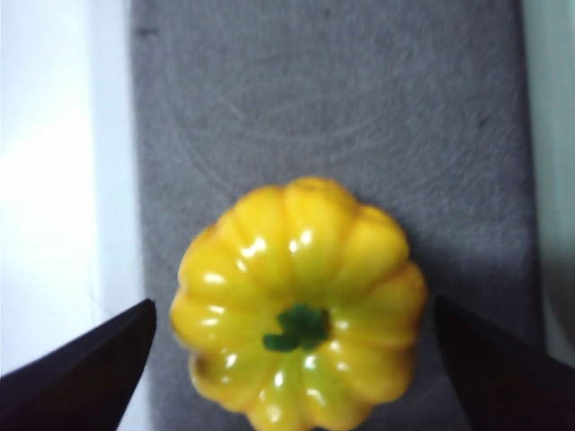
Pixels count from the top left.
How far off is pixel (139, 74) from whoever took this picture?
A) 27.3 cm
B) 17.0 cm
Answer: B
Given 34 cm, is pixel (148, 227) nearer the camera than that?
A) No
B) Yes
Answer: B
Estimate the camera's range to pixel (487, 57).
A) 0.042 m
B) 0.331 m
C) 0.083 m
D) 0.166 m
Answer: D
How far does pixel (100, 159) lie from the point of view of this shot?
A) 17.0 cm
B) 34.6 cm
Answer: A
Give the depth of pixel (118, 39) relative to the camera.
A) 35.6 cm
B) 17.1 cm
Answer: B
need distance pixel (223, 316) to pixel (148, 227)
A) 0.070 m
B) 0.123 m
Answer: A
